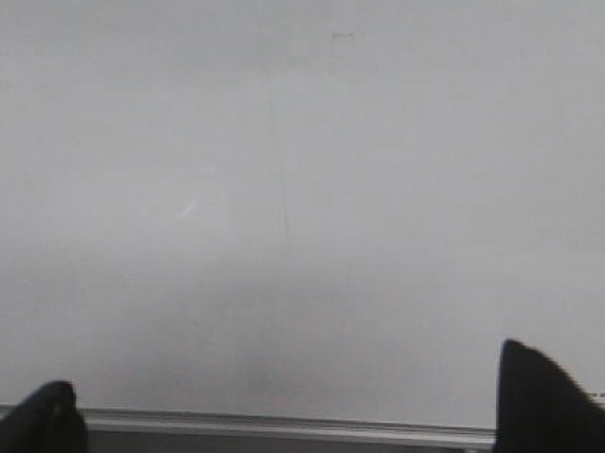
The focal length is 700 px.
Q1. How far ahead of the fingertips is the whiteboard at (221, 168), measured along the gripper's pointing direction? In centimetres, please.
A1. Approx. 21.7 centimetres.

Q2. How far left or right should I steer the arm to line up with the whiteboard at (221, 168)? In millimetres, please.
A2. It comes to 33 millimetres to the left.

